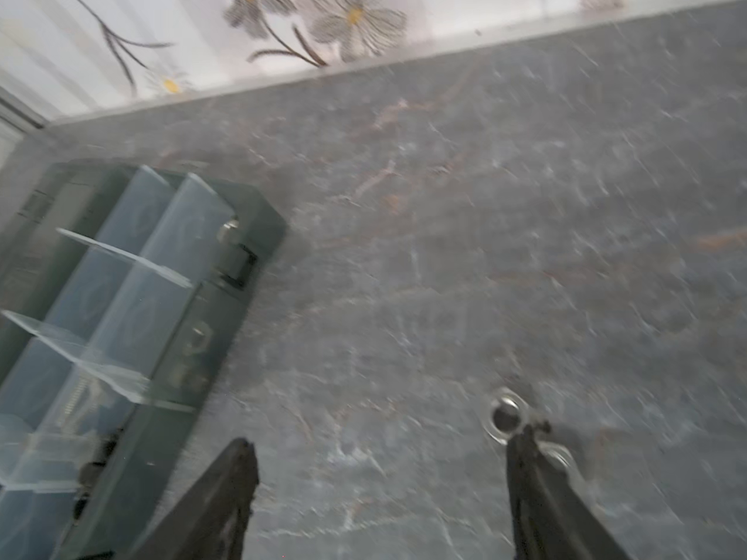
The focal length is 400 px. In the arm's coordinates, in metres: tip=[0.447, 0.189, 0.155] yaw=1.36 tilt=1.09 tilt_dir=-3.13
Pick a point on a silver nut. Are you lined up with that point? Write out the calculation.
Silver nut: at (505, 417)
Going straight down, the gripper lands at: (478, 493)
Error right in the image ≈ 0.020 m
Error up in the image ≈ 0.033 m
Image right, in the arm's axes = (cos(yaw), sin(yaw)) = (cos(1.36), sin(1.36)) = (0.209, 0.978)
Image up, in the arm's axes = (-sin(yaw), cos(yaw)) = (-0.978, 0.209)
Move = error right · image right + error up · image up = 0.020 · (0.209, 0.978) + 0.033 · (-0.978, 0.209) = (-0.028, 0.026) m
Target = tip + move = (0.447, 0.189) + (-0.028, 0.026) = (0.419, 0.215) m
Distance to move = √((-0.028)² + 0.026²) = 0.038 m
Lined up (within 0.02 m)? 0.038 ≥ 0.02, so no
